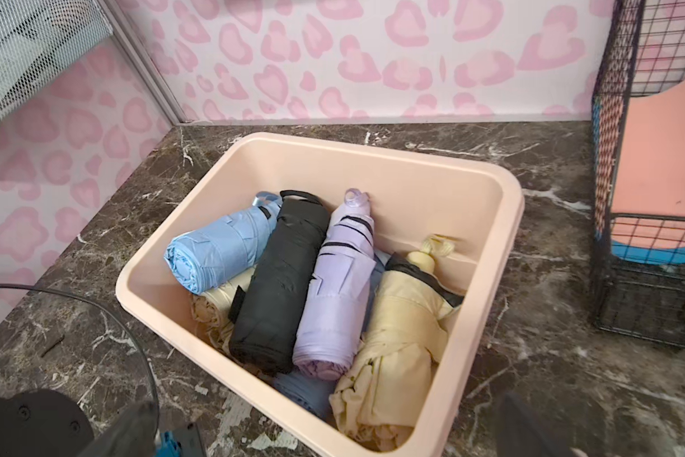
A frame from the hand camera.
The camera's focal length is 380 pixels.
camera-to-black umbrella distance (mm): 330
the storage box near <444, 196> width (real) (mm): 220
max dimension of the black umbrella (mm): 176
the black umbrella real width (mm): 52
